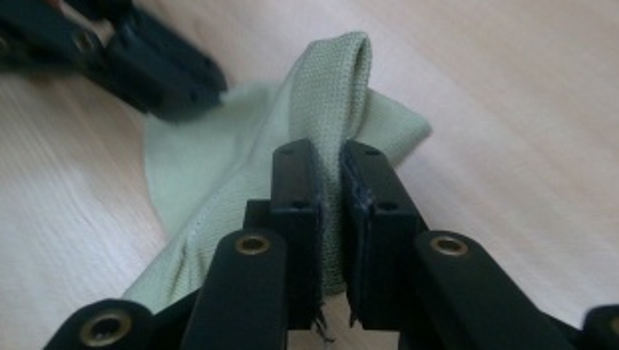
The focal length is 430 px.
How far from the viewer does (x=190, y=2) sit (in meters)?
0.177

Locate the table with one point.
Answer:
(558, 70)

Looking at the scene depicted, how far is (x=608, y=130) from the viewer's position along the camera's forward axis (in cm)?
16.0

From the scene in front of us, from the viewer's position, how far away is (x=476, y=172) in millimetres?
154

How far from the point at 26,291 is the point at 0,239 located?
0.022 meters

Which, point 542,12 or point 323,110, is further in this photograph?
point 542,12

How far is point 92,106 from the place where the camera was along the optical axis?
16.0 centimetres

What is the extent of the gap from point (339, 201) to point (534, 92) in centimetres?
11.0

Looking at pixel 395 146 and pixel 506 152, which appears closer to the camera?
pixel 395 146

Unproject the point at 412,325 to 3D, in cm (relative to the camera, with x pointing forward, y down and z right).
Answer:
(7.8, 2.6, 1.8)

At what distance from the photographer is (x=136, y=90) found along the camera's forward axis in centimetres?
13.6

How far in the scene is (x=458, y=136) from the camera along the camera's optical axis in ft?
0.519

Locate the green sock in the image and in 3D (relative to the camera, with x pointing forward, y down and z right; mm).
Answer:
[200, 168], at (146, -2, -38)

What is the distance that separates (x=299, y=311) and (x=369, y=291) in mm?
13

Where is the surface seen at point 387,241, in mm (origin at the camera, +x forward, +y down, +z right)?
(77, 12, 13)

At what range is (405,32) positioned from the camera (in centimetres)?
17.3

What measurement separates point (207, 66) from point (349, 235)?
0.094 meters

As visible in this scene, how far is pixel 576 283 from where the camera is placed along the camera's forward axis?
0.142 meters

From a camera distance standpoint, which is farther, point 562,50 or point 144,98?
point 562,50

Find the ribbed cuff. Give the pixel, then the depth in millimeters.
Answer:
(339, 78), 108 millimeters
